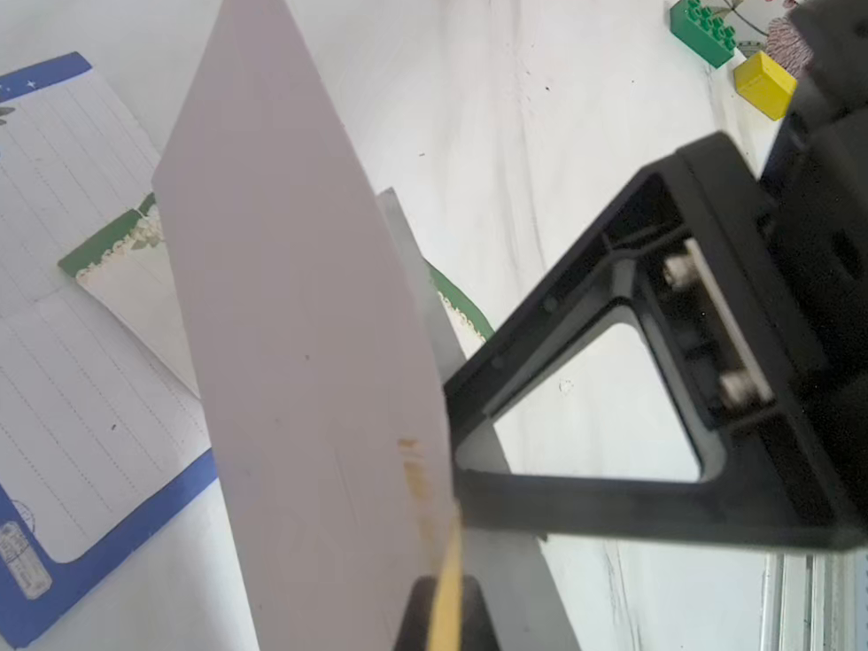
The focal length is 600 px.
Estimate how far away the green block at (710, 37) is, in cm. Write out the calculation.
Real size ≈ 7.1 cm
Endpoints: (673, 6), (731, 55)
Size in pixels = √((731 - 673)² + (55 - 6)²) = 76 px
Distance = focal length · real size / size in pixels = 600 · 7.1 / 76 = 56.1 cm
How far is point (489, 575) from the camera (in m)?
0.112
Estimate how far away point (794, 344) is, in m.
0.093
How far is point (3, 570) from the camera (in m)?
0.186
